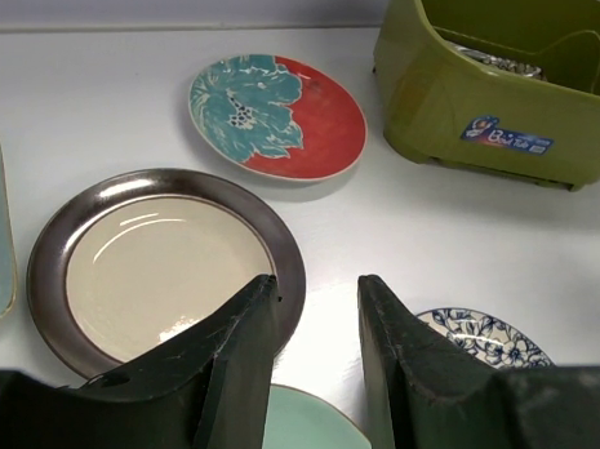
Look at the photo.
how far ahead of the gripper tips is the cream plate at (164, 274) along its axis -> Approximately 165 millimeters.
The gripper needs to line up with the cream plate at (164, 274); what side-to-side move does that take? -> 143 millimeters left, roughly.
